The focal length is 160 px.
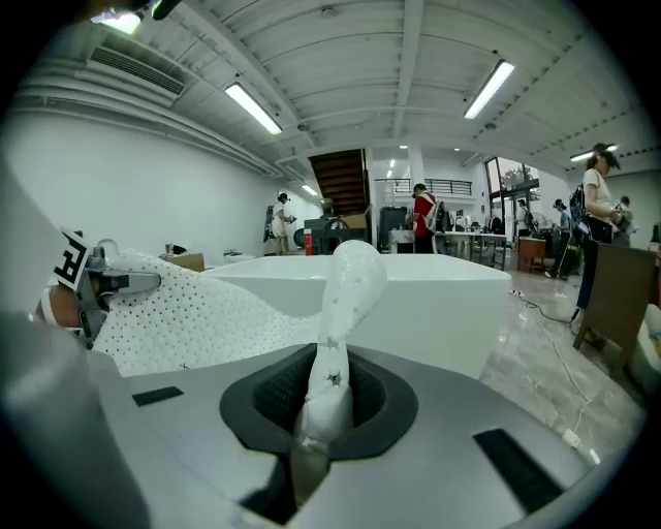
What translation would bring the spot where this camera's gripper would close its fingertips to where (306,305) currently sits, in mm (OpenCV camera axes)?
(-70, 87, 437)

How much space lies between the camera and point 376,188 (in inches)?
132.50

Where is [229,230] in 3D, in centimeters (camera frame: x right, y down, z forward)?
(-194.6, -69.7, 278.1)

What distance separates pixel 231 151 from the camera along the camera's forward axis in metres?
2.221

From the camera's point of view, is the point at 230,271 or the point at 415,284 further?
the point at 230,271

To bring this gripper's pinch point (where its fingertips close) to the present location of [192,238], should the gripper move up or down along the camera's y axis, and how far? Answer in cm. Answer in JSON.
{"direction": "up", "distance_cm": 50.1}

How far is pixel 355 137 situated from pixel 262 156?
7.068 ft

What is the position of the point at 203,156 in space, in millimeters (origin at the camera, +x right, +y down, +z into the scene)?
(-2186, -1934, 1991)

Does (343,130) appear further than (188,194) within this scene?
Yes

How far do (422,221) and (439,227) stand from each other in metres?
0.247

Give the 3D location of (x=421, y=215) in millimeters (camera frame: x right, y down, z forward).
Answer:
(1313, -707, 1942)

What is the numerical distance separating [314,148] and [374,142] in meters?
1.221

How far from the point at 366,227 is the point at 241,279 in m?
2.630

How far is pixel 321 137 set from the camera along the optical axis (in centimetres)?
270.4

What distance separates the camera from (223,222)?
2.625m

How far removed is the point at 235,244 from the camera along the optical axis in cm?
295.6

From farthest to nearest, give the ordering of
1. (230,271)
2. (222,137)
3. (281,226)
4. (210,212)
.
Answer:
(281,226) → (210,212) → (222,137) → (230,271)

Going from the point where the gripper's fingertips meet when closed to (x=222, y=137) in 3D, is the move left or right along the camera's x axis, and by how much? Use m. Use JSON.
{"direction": "left", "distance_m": 1.706}

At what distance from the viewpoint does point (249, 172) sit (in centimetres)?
310.9

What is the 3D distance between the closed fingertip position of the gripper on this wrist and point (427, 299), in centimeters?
46.1

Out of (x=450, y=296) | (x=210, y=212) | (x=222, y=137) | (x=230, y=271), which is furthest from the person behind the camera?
(x=210, y=212)

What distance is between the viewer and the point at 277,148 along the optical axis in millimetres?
2933

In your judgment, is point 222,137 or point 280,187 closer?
point 222,137

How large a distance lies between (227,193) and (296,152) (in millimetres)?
1821

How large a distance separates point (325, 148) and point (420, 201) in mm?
2240

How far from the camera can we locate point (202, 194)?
2.133m

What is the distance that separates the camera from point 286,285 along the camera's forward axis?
1.801ft
